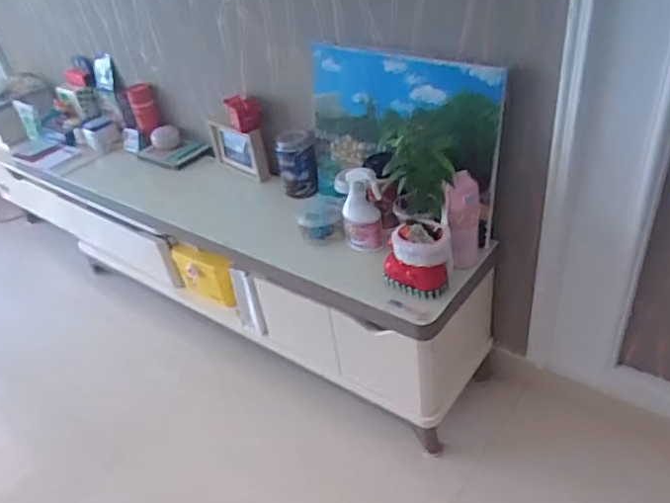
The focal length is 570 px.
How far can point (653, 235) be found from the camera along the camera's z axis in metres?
1.04

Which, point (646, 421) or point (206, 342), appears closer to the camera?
point (646, 421)

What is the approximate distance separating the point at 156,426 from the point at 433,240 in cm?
115.1

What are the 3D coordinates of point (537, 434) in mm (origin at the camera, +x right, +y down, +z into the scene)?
(478, 432, 1317)

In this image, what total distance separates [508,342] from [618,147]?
1.840 feet

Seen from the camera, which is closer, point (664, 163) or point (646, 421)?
point (664, 163)

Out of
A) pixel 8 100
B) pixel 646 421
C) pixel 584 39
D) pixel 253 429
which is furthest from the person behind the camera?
pixel 8 100

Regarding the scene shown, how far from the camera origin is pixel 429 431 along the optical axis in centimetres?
127.8

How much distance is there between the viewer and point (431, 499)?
128.1cm

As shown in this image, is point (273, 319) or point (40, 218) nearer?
point (273, 319)

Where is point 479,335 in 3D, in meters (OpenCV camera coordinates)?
(0.353, 0.205, 1.367)

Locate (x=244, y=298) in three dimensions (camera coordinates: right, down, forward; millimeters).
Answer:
(-244, 128, 1532)

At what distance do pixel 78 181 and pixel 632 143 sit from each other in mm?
1530

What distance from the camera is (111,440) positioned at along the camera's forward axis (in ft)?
5.74

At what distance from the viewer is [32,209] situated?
215.3 cm

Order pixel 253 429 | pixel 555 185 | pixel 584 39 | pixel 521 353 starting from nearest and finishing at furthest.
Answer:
1. pixel 584 39
2. pixel 555 185
3. pixel 521 353
4. pixel 253 429

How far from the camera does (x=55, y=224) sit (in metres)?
2.09

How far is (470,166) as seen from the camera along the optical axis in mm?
1144

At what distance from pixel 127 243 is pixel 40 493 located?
2.634 feet

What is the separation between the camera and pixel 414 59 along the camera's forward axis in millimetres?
1158

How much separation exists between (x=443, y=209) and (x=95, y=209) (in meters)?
1.19

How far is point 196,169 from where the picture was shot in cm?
167.1

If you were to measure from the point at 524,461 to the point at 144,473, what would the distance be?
1.14 m
